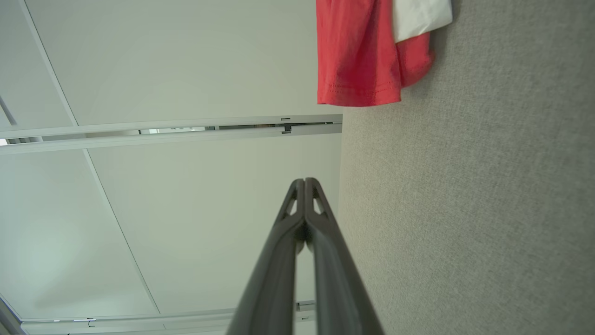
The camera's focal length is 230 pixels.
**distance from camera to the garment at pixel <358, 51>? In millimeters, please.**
~203 millimeters

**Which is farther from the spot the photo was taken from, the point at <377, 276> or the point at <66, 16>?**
The point at <66, 16>

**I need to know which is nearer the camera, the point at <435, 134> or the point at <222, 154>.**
The point at <435, 134>

